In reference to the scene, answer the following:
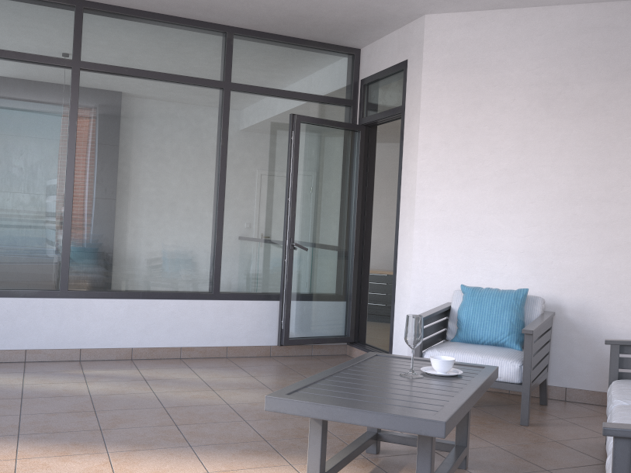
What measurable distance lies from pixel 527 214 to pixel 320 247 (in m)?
1.91

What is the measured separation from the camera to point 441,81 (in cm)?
535

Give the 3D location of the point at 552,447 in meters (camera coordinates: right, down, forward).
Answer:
(1.31, 1.17, 3.77)

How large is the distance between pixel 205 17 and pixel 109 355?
2927 millimetres

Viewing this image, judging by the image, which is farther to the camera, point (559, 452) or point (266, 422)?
point (266, 422)

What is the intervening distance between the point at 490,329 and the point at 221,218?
8.46 ft

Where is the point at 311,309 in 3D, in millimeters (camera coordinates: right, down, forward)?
(-33, 654, 6145)

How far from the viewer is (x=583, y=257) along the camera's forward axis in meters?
4.90

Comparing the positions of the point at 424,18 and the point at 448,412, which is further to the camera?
the point at 424,18

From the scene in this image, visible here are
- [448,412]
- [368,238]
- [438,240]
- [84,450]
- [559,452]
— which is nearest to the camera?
[448,412]

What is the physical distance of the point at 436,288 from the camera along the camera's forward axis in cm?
533

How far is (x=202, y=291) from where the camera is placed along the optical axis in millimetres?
6028

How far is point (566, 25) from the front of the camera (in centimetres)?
498

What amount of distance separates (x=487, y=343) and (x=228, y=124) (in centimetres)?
294

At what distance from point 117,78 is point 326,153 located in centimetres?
187

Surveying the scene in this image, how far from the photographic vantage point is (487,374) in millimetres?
3319

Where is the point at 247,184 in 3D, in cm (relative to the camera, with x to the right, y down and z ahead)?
(-61, -46, 616)

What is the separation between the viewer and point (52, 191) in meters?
5.57

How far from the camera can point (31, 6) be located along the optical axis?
5.49 meters

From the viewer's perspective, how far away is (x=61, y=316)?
18.2ft

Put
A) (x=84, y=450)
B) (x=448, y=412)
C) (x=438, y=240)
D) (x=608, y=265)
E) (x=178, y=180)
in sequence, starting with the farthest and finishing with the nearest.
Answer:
1. (x=178, y=180)
2. (x=438, y=240)
3. (x=608, y=265)
4. (x=84, y=450)
5. (x=448, y=412)

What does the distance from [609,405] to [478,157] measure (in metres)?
2.40

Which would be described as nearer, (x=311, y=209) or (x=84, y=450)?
(x=84, y=450)
